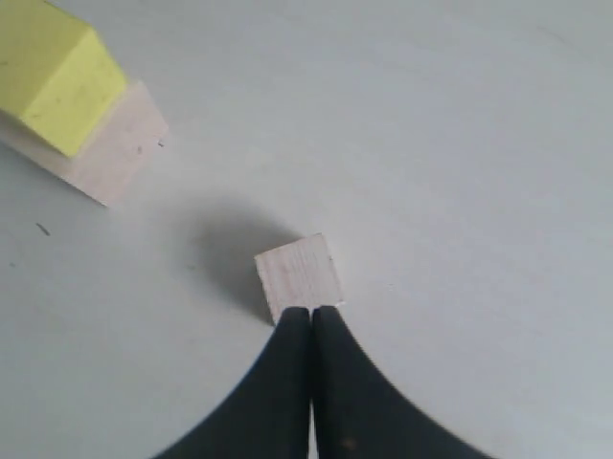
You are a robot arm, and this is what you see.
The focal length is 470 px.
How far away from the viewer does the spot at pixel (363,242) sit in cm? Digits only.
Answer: 36.9
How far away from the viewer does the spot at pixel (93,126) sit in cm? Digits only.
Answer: 29.5
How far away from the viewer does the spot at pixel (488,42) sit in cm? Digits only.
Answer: 41.3
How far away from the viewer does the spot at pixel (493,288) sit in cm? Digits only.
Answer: 36.4
